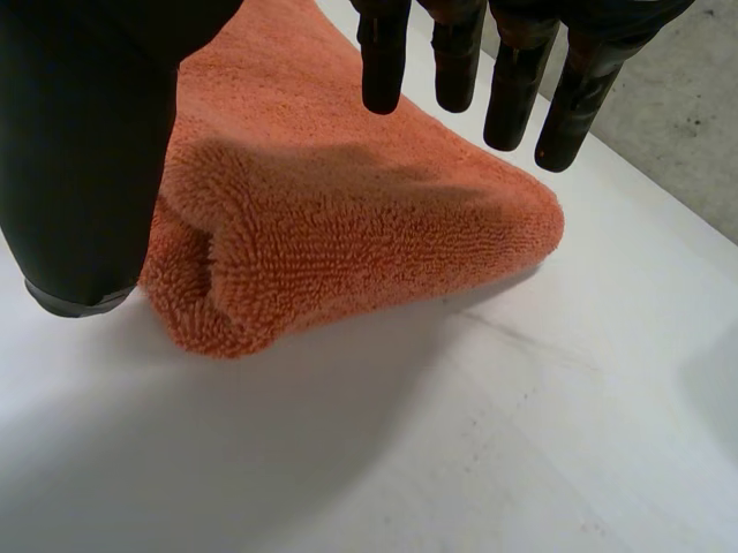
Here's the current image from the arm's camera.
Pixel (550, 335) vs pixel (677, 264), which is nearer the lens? pixel (550, 335)
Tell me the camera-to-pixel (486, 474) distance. 146 mm
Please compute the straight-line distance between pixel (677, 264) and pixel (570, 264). 166 mm
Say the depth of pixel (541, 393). 185 mm
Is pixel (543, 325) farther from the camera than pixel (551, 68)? no
